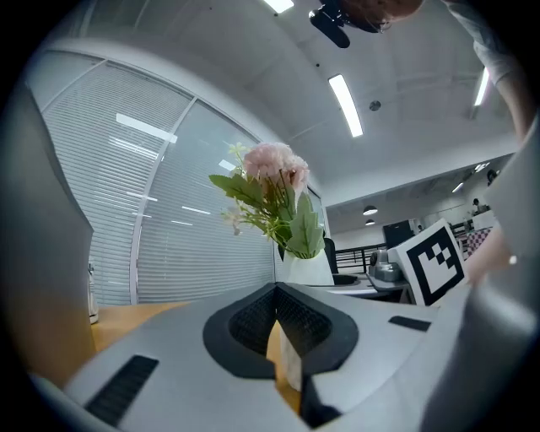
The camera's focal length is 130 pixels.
From where the camera sits, does point [348, 214] lie nearer than point [158, 216]? Reply YES or NO. NO
Could you check which is nearer to the camera, point [169, 297] or point [218, 111]? Point [169, 297]
Tell me how far into the scene point [352, 222] sits, measured from the camera. 551.3 centimetres
Point [222, 118] vs point [182, 153]: is the first one nearer the camera? Reply YES or NO. NO
What distance separates point [169, 297] from point [218, 111]? 162.1 centimetres
